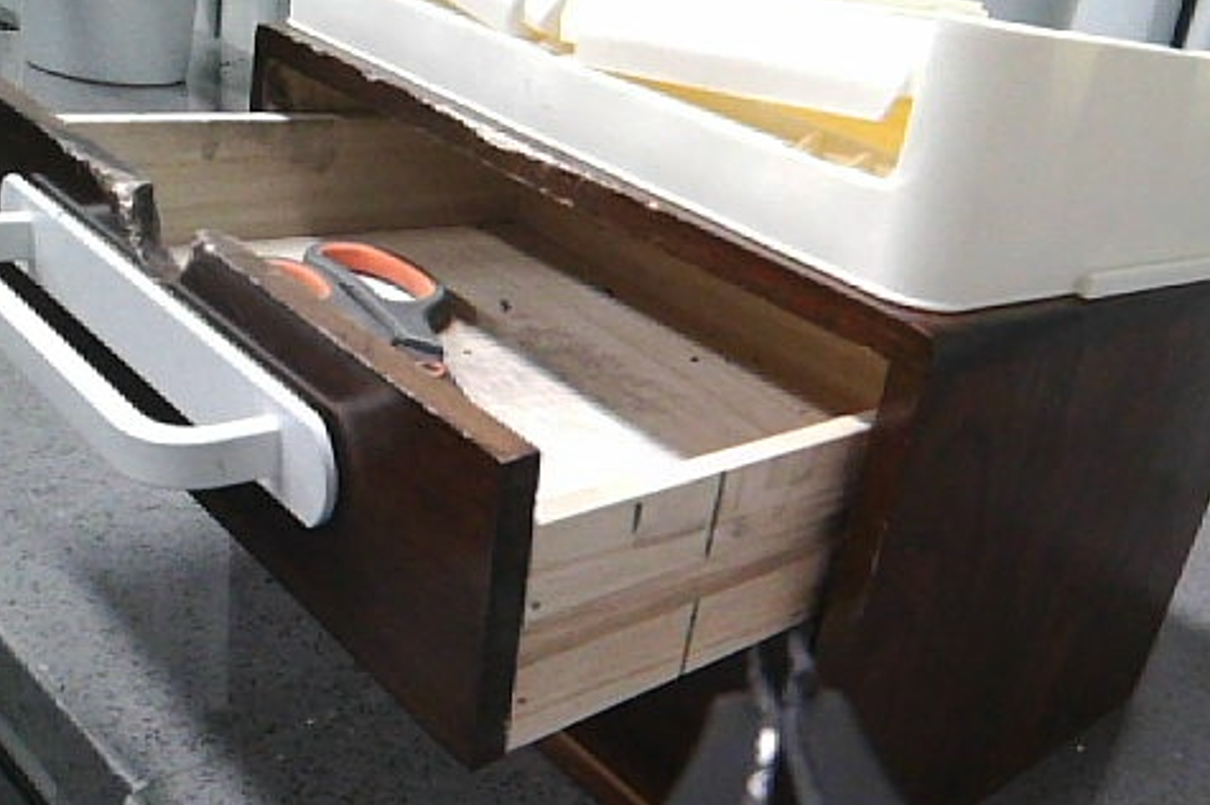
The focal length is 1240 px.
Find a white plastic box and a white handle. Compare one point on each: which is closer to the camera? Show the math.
White plastic box: at (1073, 164), depth ≈ 34.9 cm
White handle: at (258, 431), depth ≈ 29.0 cm
Compare the depths: 29.0 < 34.9
Answer: white handle
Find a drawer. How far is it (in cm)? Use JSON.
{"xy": [569, 520], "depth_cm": 26.7}
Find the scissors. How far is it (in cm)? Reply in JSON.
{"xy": [342, 271], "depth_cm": 46.2}
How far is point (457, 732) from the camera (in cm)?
27.8
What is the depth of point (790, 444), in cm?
32.2
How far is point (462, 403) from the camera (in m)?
0.263
